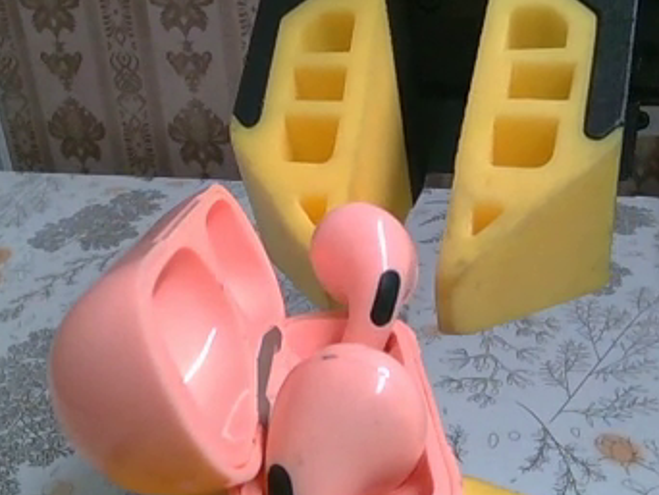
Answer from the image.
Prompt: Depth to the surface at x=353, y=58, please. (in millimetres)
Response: 139 mm.

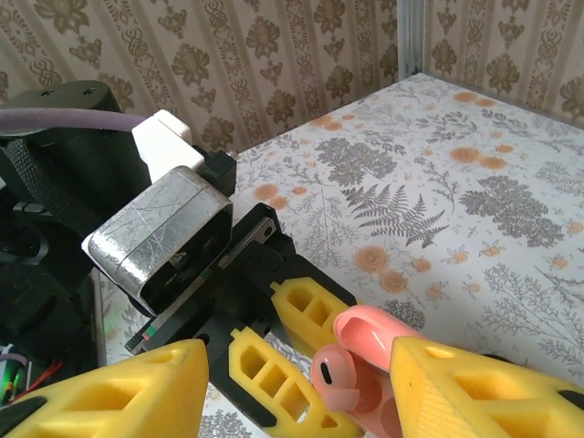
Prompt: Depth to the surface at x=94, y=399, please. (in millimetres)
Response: 68 mm.

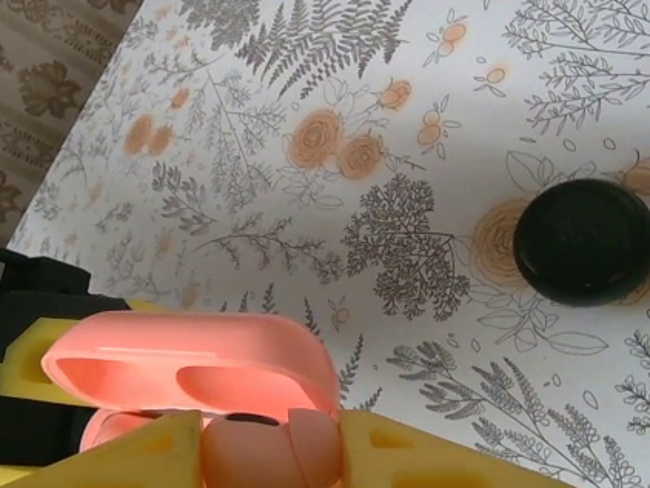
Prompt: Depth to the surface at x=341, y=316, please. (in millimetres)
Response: 307 mm.

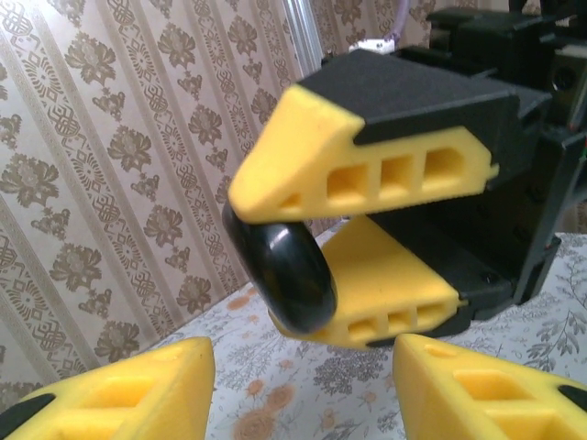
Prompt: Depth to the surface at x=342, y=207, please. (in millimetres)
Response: 89 mm.

